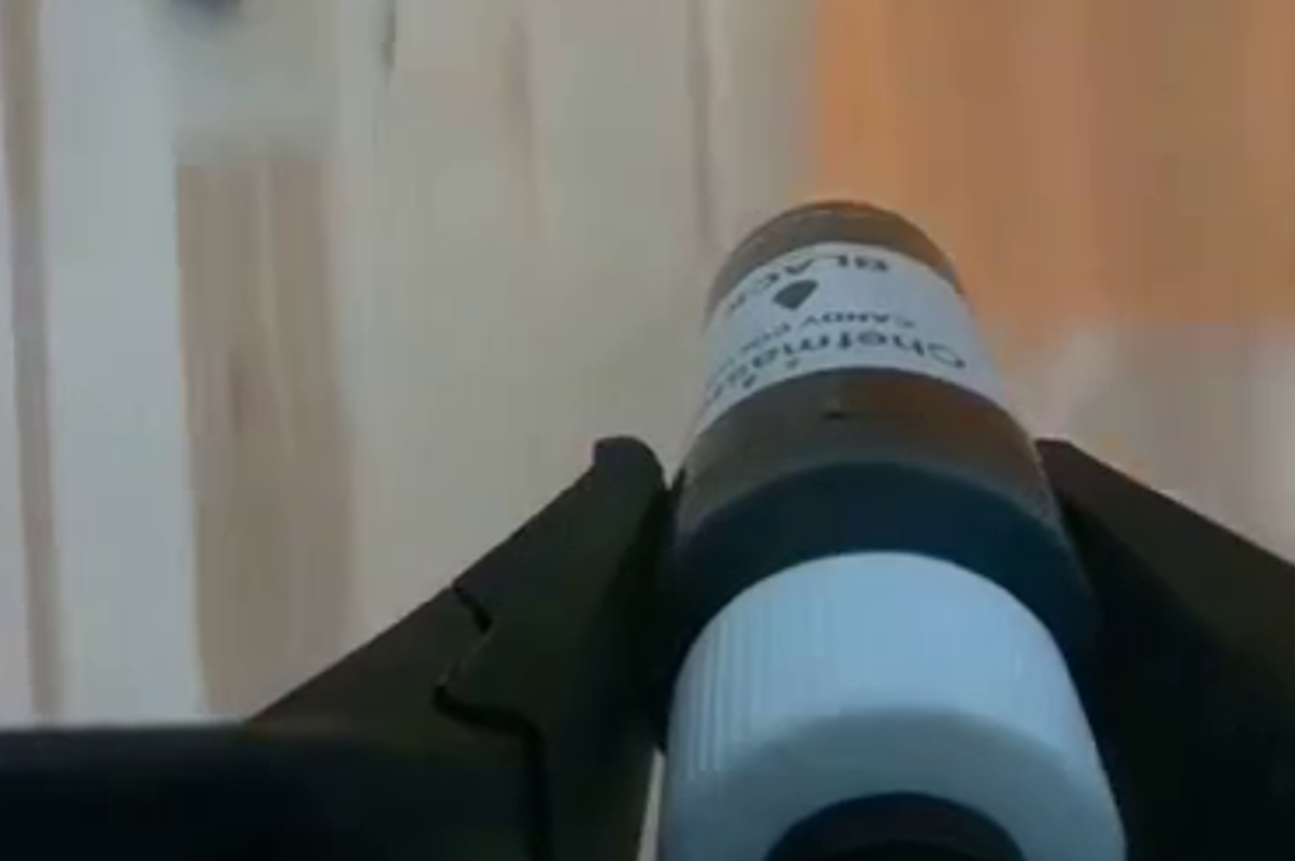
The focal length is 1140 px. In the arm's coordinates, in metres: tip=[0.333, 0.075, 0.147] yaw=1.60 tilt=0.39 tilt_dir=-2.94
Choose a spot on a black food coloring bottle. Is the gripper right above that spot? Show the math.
Black food coloring bottle: pixel (845, 439)
Going straight down, the gripper lands at: (845, 480)
Offset right in the picture ≈ -0.001 m
Offset up in the picture ≈ 0.007 m
Picture right, in the arm's axes = (cos(yaw), sin(yaw)) = (cos(1.60), sin(1.60)) = (-0.029, 1.000)
Picture up, in the arm's axes = (-sin(yaw), cos(yaw)) = (-1.000, -0.029)
Move = offset right * picture right + offset up * picture up = -0.001 * (-0.029, 1.000) + 0.007 * (-1.000, -0.029) = (-0.007, -0.001) m
Target = tip + move = (0.333, 0.075) + (-0.007, -0.001) = (0.326, 0.074) m
Length of the move = sqrt((-0.007)^2 + (-0.001)^2) = 0.007 m
Lined up (within 0.02 m)? 0.007 < 0.02, so yes
